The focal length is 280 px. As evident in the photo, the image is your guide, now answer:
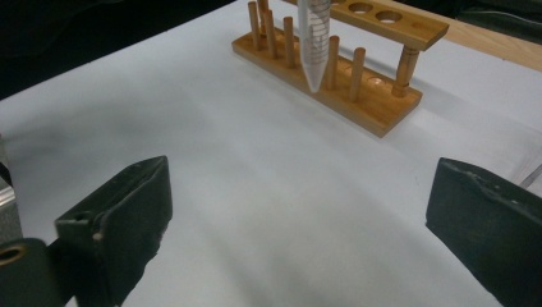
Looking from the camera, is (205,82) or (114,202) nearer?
(114,202)

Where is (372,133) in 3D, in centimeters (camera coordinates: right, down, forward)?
(10.0, -1.9, 27.2)

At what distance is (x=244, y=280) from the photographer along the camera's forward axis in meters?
0.196

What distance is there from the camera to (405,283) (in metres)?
0.186

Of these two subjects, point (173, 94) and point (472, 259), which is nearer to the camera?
point (472, 259)

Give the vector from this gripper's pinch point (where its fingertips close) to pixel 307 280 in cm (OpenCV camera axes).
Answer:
(1.7, 8.2, 8.0)

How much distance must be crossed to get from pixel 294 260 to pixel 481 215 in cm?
15.2

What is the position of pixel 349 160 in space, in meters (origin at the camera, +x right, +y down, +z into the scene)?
(0.072, 0.007, 0.255)

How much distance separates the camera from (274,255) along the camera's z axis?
0.676ft

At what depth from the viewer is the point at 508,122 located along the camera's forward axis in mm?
265

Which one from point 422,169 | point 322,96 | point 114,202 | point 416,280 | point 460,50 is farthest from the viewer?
point 460,50

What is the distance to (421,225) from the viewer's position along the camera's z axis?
210mm

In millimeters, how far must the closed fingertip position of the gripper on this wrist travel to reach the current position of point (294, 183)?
134

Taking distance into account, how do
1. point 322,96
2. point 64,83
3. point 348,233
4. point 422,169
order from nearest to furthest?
point 348,233 < point 422,169 < point 322,96 < point 64,83

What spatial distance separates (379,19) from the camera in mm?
251

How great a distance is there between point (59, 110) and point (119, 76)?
8.6 cm

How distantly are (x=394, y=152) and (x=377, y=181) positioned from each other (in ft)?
0.121

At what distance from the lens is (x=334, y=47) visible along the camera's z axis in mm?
256

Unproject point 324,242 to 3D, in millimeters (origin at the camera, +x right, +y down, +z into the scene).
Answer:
(40, 67, 209)

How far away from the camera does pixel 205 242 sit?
21.7 centimetres

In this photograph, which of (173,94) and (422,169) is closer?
(422,169)

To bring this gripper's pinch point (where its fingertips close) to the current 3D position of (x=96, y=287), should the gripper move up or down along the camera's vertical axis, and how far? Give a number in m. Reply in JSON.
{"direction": "down", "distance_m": 0.022}

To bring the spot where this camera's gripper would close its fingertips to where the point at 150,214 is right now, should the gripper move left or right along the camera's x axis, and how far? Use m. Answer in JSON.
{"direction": "left", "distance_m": 0.040}

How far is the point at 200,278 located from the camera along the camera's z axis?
20.0cm

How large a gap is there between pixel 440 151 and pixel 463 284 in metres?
0.115

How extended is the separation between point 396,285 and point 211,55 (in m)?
0.352
